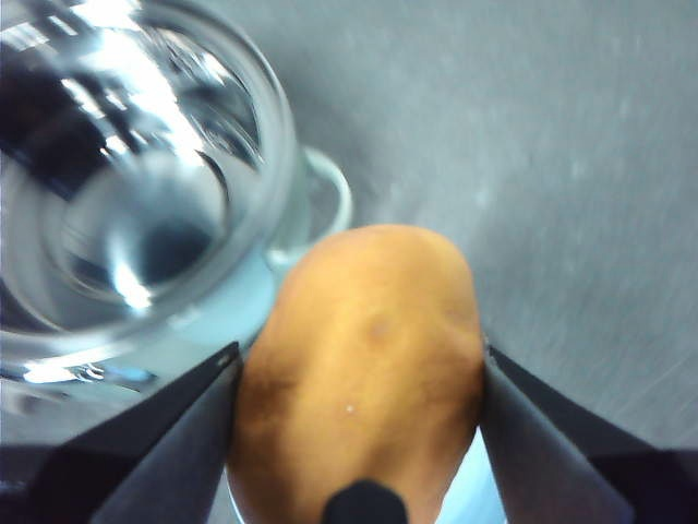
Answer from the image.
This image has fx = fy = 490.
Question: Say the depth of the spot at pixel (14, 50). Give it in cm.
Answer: 30.0 cm.

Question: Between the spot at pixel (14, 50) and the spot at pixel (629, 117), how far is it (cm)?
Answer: 47.2 cm.

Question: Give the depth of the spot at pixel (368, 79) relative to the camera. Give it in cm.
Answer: 44.5 cm.

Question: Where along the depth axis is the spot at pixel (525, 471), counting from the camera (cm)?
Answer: 10.0 cm.

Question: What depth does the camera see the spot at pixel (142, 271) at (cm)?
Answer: 34.8 cm.

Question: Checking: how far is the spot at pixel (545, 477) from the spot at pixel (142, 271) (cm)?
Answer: 31.9 cm.

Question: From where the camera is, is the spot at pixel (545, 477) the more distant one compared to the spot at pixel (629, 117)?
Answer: No.

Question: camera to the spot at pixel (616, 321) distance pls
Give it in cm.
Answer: 38.4 cm.

